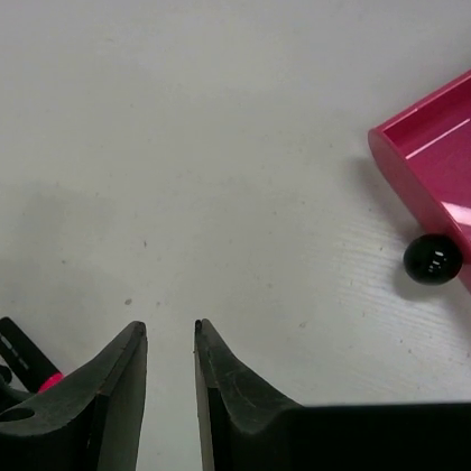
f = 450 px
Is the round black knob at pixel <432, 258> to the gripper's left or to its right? Hmm, right.
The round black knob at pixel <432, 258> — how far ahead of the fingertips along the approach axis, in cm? That'd be 8.3 centimeters.
